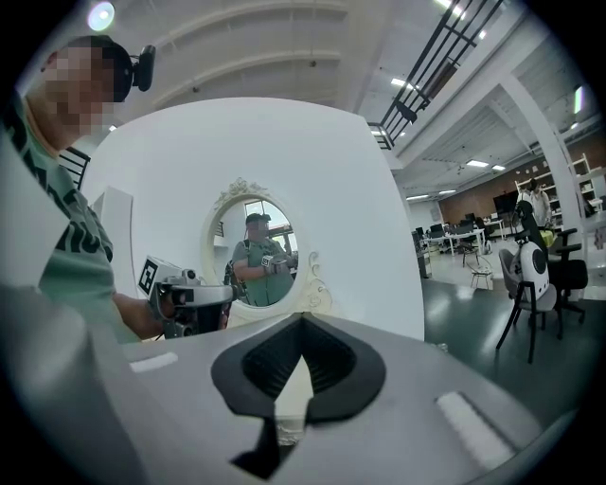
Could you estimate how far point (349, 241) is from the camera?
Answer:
67.6 cm
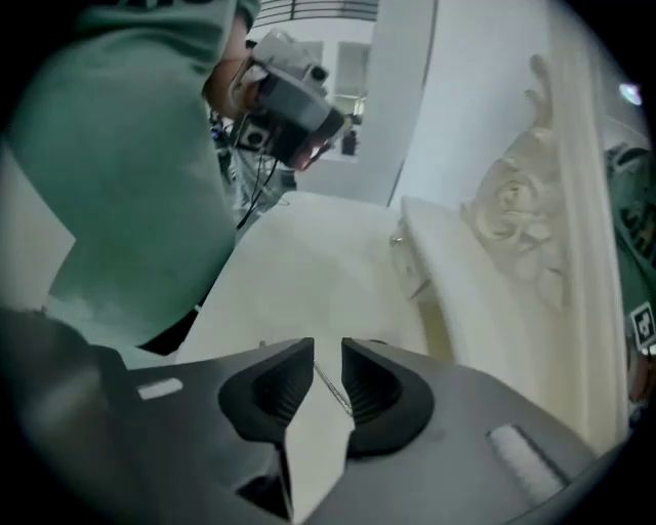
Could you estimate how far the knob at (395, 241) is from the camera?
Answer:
27.2 cm
